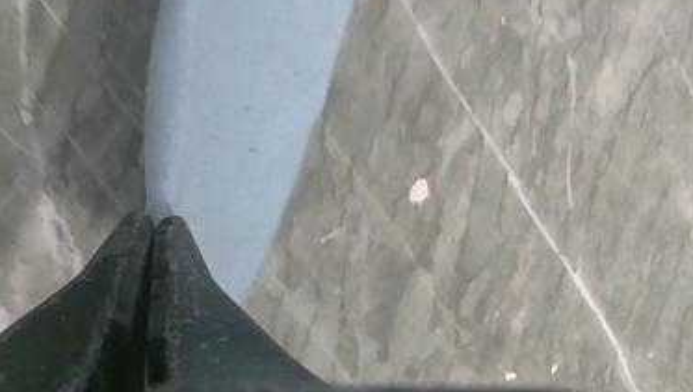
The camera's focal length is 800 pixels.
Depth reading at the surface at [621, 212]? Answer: 27.7 centimetres
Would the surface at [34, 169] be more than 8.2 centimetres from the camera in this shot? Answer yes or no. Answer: Yes
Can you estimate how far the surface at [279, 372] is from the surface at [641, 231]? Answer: 22.7 centimetres
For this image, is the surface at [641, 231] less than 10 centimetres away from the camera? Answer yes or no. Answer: No
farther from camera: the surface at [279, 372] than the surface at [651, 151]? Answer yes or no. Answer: No
